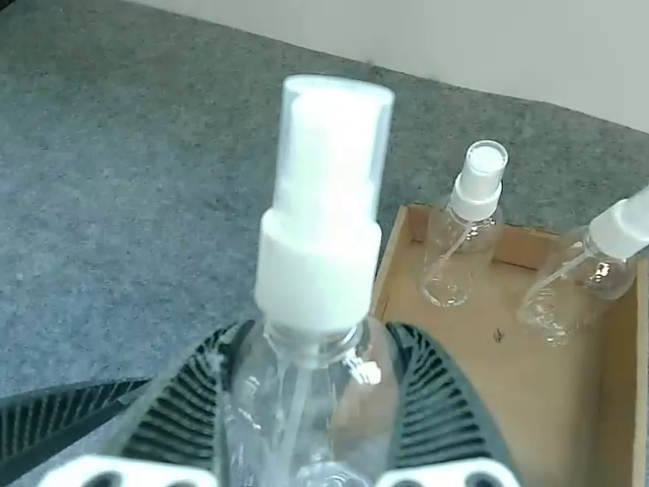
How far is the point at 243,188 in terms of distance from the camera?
385 mm

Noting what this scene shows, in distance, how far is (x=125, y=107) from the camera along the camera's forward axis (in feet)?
1.472

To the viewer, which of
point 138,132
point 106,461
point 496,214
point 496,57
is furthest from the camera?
point 138,132

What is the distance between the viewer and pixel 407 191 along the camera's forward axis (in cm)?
37.0

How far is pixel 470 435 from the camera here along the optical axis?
82 millimetres

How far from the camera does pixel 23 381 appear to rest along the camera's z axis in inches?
12.35

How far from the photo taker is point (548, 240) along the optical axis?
0.296 m

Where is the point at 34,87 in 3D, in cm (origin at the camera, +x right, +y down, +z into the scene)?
(-31.4, -16.3, 47.5)

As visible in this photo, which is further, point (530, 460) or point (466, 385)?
point (530, 460)

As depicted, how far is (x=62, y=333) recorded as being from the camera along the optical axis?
33.0 centimetres

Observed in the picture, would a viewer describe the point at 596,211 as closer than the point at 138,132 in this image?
Yes

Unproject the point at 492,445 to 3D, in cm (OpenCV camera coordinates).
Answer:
(2.7, 3.5, 8.0)

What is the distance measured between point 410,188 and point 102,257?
0.250 meters

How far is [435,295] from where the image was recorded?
0.310m

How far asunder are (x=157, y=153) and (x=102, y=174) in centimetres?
5.0

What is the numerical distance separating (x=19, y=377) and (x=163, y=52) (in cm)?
34.4

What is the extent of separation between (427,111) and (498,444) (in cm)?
37.0

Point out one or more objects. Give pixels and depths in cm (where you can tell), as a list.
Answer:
- clear bottle (304,405)
- cardboard box (391,269): 30.6 cm
